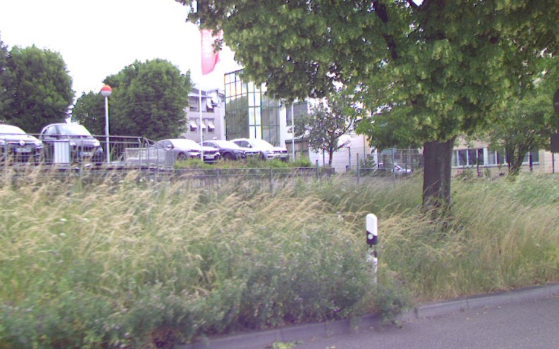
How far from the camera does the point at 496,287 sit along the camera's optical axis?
880cm

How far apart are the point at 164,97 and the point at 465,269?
45.4m

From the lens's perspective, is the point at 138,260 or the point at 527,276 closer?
the point at 138,260

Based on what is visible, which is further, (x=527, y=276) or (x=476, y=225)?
(x=476, y=225)

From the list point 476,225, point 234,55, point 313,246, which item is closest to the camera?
point 313,246

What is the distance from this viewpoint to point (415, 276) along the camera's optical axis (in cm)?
778

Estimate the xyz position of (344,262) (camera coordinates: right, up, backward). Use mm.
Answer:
(686, -927, -6647)

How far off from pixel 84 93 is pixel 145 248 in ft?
200

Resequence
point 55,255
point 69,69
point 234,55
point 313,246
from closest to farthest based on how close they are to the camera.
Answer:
point 55,255
point 313,246
point 234,55
point 69,69

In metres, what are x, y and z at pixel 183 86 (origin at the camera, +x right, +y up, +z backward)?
(-8.67, 7.62, -53.09)

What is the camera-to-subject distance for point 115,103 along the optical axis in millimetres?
58639

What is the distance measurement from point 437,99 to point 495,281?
2644 mm

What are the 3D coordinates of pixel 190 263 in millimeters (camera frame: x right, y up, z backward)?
(-948, -904, -6234)

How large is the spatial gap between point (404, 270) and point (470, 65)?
3191mm

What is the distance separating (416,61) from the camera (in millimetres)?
8885

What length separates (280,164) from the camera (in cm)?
2993

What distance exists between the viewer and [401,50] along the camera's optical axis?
987 cm

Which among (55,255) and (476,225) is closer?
(55,255)

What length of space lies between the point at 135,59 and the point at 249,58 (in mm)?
47495

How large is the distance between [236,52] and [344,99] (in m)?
31.4

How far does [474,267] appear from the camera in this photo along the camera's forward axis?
912 cm

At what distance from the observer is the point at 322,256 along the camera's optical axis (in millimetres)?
6512

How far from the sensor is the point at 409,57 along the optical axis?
9.66 metres
